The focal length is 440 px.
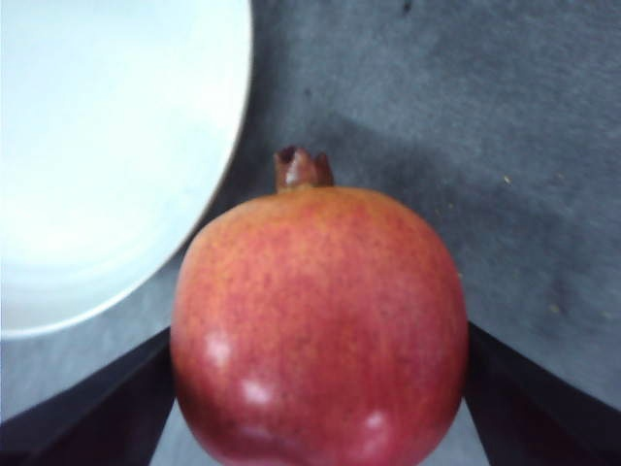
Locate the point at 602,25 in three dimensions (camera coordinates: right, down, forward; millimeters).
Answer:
(89, -65, 138)

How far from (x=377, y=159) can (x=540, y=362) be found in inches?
3.46

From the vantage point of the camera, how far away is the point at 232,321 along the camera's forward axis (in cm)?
8.9

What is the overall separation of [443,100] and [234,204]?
83 millimetres

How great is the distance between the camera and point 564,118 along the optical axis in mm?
142

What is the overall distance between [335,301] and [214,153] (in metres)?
0.084

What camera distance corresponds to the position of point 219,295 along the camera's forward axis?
0.092 m

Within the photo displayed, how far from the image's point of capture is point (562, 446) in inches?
2.79

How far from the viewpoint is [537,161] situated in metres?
0.144

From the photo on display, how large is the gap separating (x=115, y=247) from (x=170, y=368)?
0.085 m

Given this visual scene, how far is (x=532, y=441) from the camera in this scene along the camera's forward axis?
0.078m

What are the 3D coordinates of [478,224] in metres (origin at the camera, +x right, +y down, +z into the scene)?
(0.054, -0.002, 0.149)

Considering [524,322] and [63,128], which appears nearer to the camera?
[524,322]

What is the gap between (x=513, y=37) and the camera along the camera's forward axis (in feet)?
0.469

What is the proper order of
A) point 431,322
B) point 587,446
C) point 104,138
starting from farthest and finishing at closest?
point 104,138, point 431,322, point 587,446

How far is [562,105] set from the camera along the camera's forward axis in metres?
0.142

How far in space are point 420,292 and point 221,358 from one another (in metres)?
0.043

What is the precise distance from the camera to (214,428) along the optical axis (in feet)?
0.289

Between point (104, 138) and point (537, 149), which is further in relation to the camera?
point (104, 138)

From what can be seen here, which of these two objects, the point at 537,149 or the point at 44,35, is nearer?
the point at 537,149

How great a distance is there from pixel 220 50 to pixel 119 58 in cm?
4.6

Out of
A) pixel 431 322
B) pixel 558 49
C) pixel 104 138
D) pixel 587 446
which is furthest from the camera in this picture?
pixel 104 138

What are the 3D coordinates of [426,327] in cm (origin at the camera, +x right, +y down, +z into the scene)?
(2.2, 2.0, 9.0)
